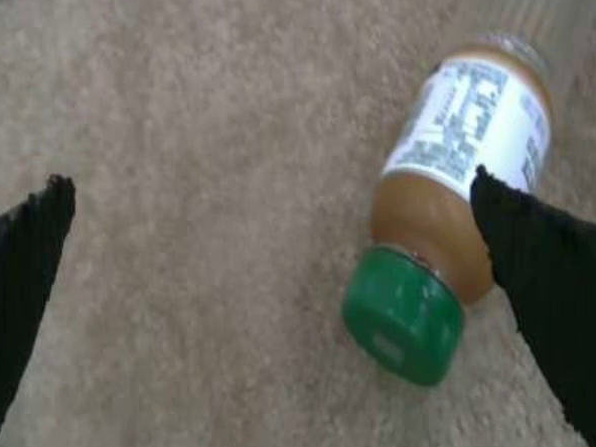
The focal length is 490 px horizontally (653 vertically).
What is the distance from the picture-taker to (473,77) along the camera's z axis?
0.642 feet

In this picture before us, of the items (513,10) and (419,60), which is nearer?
(513,10)

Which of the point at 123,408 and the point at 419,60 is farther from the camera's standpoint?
the point at 419,60

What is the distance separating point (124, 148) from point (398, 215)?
135 millimetres

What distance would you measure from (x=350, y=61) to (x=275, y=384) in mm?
131

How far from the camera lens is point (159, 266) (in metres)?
0.22

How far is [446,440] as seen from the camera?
0.653 ft

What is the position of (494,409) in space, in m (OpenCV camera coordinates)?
(0.076, 0.054, 0.204)

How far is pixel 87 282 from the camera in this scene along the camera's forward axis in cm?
21.2

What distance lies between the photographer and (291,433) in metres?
0.20

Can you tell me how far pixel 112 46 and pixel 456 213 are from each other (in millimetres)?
188

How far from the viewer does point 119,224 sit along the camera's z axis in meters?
0.22

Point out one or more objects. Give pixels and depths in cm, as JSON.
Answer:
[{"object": "small green-capped bottle", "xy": [447, 215], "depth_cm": 17.7}]

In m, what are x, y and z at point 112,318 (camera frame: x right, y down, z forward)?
(-0.082, 0.031, 0.207)

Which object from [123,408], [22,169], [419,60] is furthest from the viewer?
[419,60]

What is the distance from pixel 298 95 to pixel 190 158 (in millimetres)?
60

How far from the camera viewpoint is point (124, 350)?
20.3cm

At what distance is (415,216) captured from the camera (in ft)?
0.59
